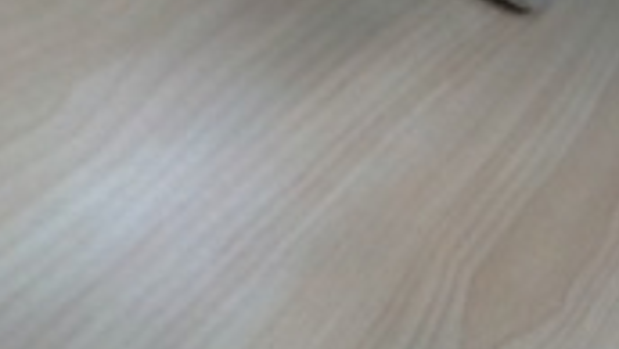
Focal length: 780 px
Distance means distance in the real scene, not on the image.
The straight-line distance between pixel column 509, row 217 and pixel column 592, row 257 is 0.024 meters.
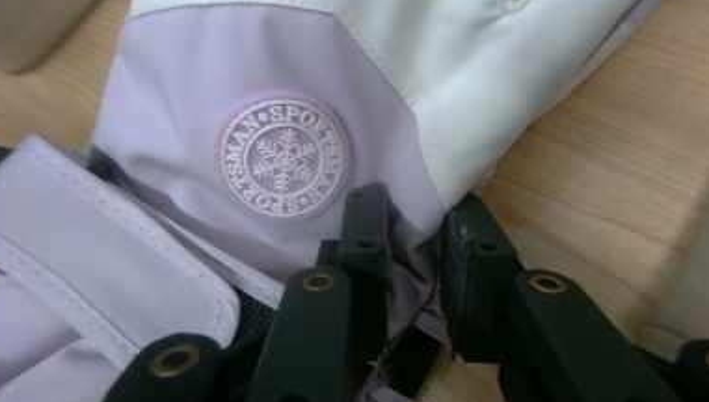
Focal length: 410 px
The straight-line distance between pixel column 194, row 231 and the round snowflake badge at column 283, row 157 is 0.029 meters.
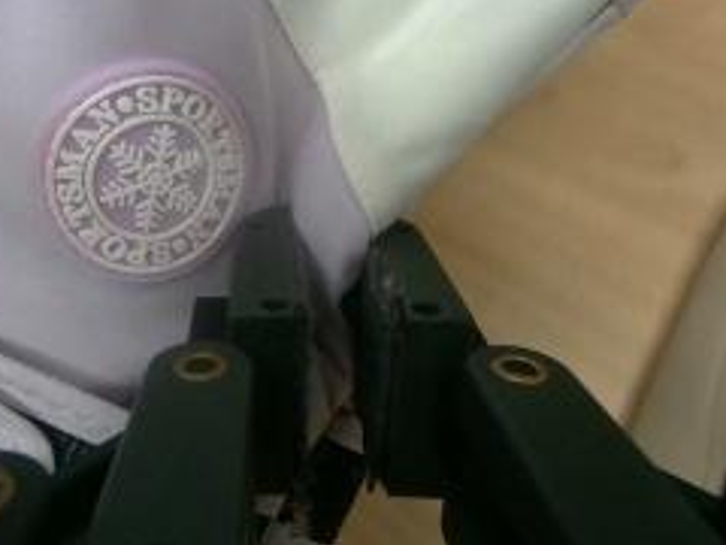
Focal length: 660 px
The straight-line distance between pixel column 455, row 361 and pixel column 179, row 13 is 0.053 meters.
